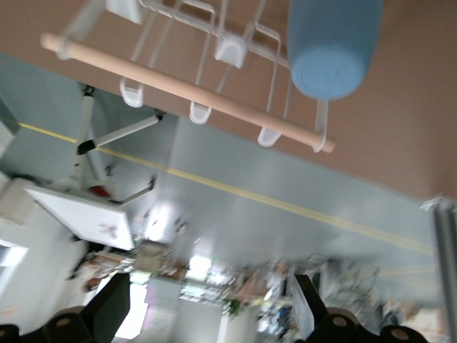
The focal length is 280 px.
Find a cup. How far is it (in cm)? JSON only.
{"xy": [333, 46], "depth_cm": 18.8}
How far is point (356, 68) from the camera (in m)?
0.197
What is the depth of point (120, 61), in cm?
21.7
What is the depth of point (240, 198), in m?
2.892
